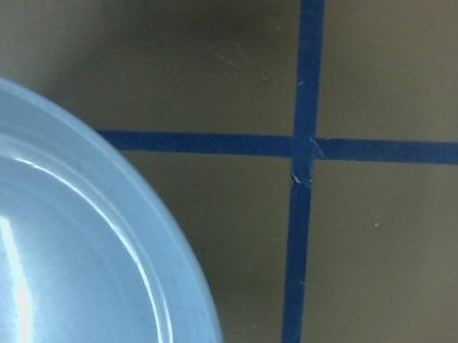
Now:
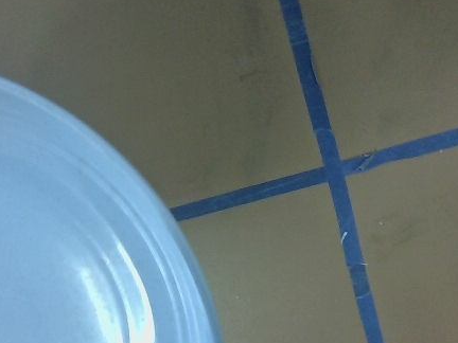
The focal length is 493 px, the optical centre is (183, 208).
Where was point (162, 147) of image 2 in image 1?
out of view
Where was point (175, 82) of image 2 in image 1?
out of view
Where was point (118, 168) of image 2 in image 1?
moved
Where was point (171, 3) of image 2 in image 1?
out of view
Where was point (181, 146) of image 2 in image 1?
out of view
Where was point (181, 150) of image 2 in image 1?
out of view
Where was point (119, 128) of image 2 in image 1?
out of view
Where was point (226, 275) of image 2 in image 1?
out of view
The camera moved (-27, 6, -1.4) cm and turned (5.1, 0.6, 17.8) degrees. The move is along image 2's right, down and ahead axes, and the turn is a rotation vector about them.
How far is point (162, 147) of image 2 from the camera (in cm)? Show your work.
Match in image 1: out of view, so can't triangulate
Estimated depth ≈ 29.9 cm
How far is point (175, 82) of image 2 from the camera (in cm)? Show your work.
Match in image 1: out of view, so can't triangulate
Estimated depth ≈ 28.7 cm
